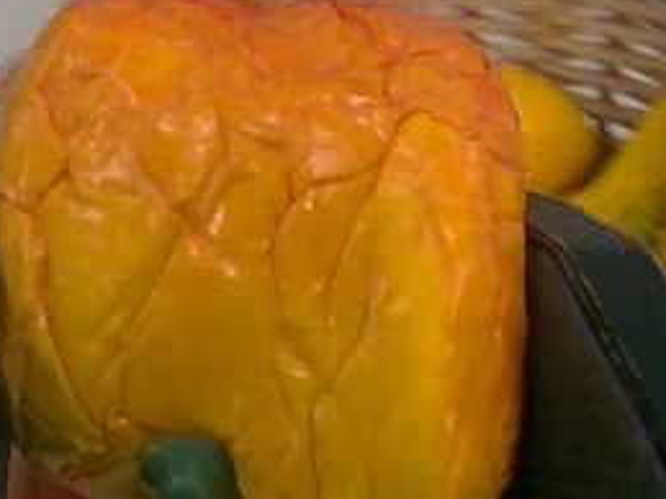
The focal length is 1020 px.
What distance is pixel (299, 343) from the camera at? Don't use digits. Seven centimetres.
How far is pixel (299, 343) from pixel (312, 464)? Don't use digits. One centimetre.
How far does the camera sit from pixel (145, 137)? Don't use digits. Eight centimetres.
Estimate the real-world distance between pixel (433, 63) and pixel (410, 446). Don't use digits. Three centimetres.
